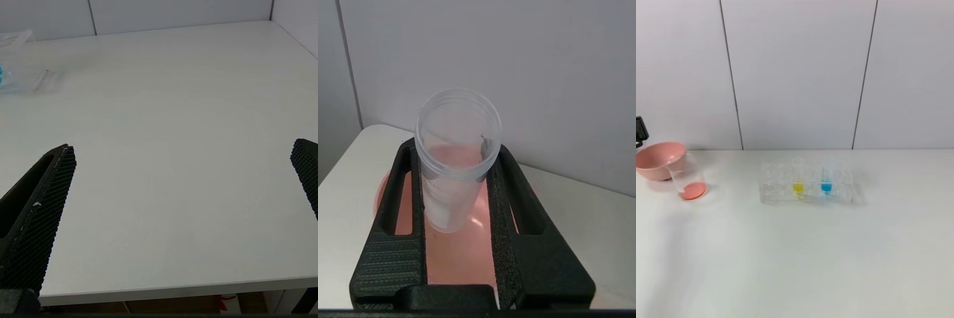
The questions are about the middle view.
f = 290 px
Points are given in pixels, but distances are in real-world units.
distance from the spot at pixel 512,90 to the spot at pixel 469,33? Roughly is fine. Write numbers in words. Eight centimetres
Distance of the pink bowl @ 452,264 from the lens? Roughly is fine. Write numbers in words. Twenty-nine centimetres
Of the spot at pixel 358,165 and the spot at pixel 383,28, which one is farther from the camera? The spot at pixel 358,165
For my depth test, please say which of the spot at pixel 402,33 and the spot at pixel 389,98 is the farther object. The spot at pixel 389,98
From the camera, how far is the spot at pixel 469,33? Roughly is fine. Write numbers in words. Twenty-eight centimetres
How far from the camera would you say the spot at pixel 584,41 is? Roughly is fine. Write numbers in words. Twenty-seven centimetres
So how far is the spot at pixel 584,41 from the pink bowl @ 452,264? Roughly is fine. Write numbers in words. Twenty-four centimetres
